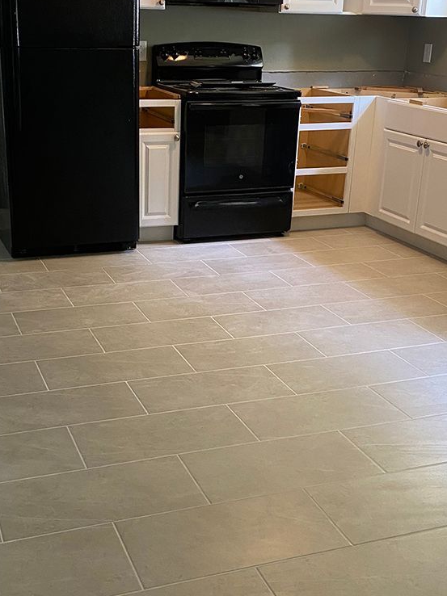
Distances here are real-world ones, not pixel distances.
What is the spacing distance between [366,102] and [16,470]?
12.2 feet

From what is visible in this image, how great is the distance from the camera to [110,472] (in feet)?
8.07

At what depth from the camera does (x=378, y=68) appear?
19.5 feet

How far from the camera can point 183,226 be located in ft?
16.4

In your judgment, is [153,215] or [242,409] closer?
[242,409]

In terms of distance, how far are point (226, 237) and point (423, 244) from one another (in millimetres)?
1230

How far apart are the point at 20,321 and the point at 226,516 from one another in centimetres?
174

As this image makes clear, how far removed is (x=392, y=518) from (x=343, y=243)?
10.2 feet

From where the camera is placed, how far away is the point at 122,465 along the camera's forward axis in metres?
2.50

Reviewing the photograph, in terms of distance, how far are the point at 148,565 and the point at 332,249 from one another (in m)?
3.32

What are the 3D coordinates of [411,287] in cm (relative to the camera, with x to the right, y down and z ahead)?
(100, -5, 437)

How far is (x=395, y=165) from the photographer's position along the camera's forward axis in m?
5.17

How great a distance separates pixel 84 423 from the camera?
275 cm

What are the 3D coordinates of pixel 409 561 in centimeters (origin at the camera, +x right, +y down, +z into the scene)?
(49, 70, 212)

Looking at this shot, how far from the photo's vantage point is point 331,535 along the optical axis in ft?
7.25

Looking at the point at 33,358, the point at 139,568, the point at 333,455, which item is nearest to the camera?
the point at 139,568

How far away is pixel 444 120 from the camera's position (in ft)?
15.3

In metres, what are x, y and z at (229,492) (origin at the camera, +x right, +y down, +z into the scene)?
(0.02, 0.58, 2.39)

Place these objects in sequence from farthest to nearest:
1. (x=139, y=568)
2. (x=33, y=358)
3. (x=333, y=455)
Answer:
(x=33, y=358) > (x=333, y=455) > (x=139, y=568)

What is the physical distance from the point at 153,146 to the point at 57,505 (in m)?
2.94

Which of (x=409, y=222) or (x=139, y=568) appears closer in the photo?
(x=139, y=568)

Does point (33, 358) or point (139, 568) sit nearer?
point (139, 568)

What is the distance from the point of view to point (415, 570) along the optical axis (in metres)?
2.08
